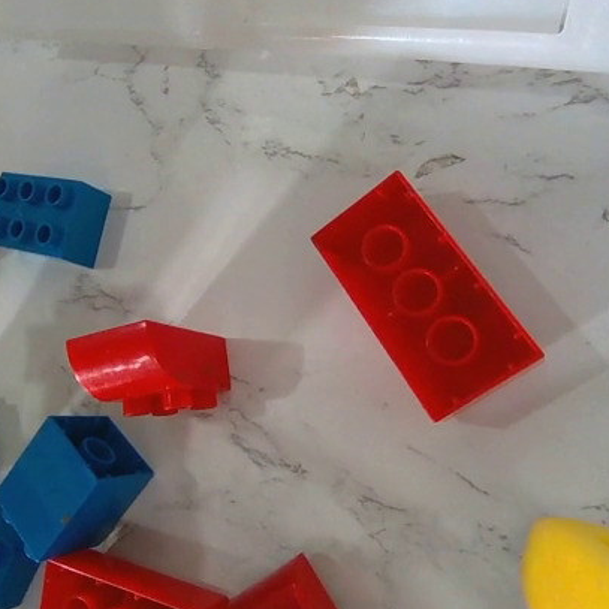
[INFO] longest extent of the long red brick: 0.063 meters
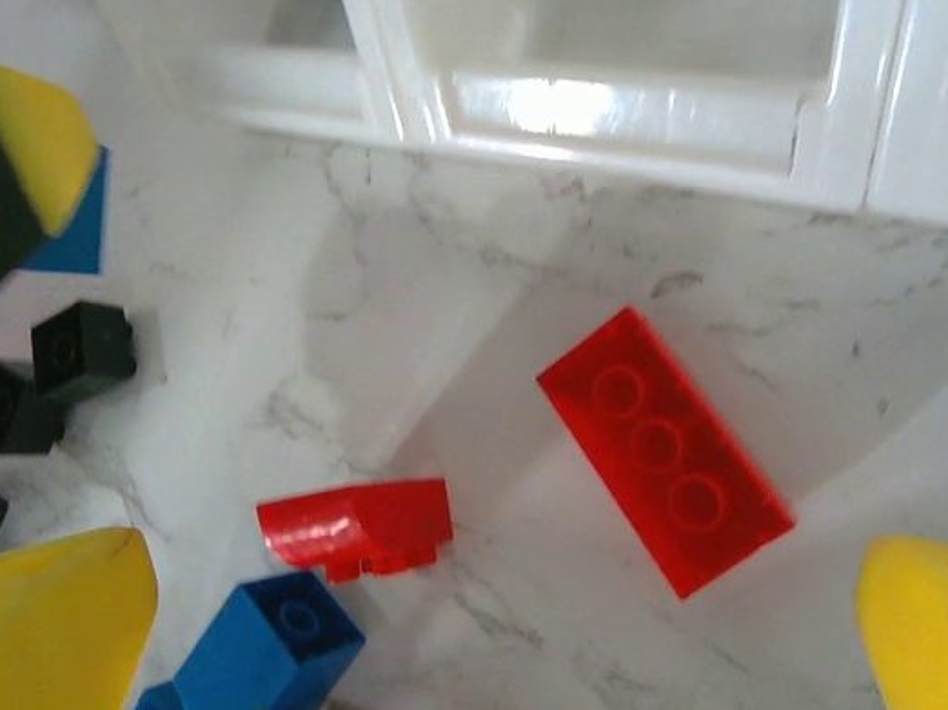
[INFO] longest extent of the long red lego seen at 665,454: 0.064 meters
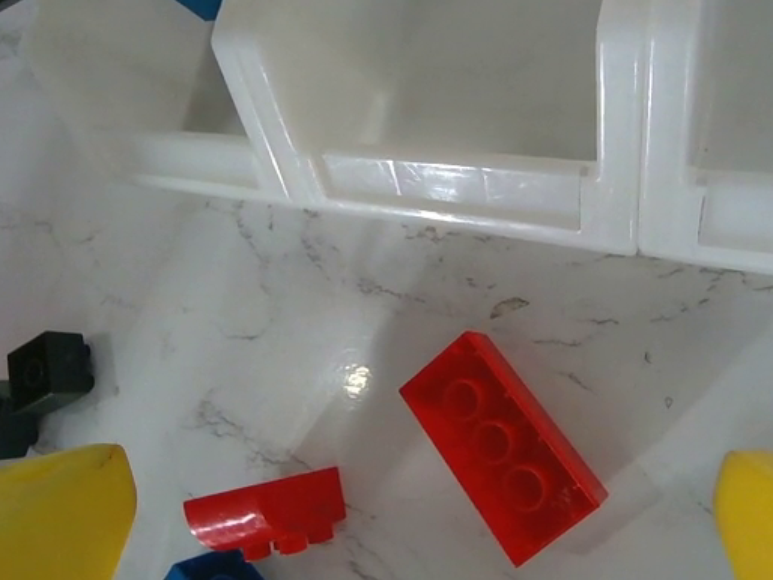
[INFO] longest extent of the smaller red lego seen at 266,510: 0.052 meters
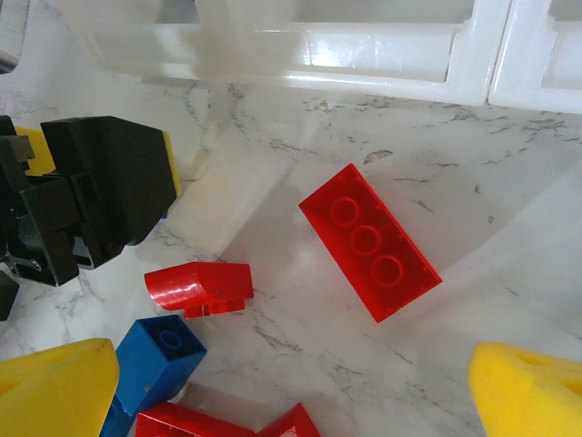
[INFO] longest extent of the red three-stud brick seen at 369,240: 0.063 meters
